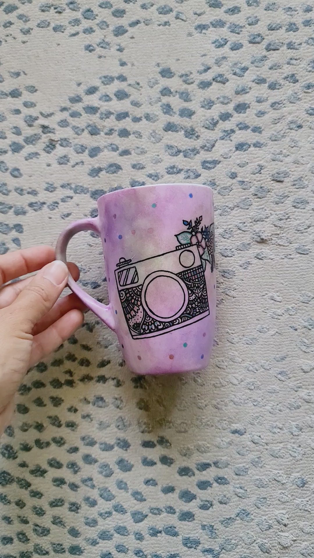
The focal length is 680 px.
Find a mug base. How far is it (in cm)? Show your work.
Position in the image: (170, 371)
Opposite edges: (132, 373), (206, 366)
Span in pixels = √((206 − 132)² + (373 − 366)²) = 74 px
True span ≈ 5.0 cm
Distance from the camera = focal length × true span ÷ span in pixels = 680 × 5.0 ÷ 74 = 45.9 cm
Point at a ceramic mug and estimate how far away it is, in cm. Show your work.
Position in the image: (155, 274)
Opposite edges: (145, 186), (169, 371)
Span in pixels = √((169 − 145)² + (371 − 186)²) = 187 px
True span ≈ 12.1 cm
Distance from the camera = focal length × true span ÷ span in pixels = 680 × 12.1 ÷ 187 = 44.0 cm
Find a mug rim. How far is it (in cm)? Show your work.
Position in the image: (155, 186)
Opposite edges: (98, 198), (209, 186)
Span in pixels = √((209 − 98)² + (198 − 186)²) = 112 px
True span ≈ 7.1 cm
Distance from the camera = focal length × true span ÷ span in pixels = 680 × 7.1 ÷ 112 = 43.1 cm
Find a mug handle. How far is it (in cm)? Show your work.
Position in the image: (71, 283)
Opposite edges: (70, 223), (110, 328)
Span in pixels = √((110 − 70)² + (328 − 223)²) = 112 px
True span ≈ 7.8 cm
Distance from the camera = focal length × true span ÷ span in pixels = 680 × 7.8 ÷ 112 = 47.4 cm
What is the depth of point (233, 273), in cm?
50.0
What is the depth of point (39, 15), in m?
0.506
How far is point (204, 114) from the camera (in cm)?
49.9
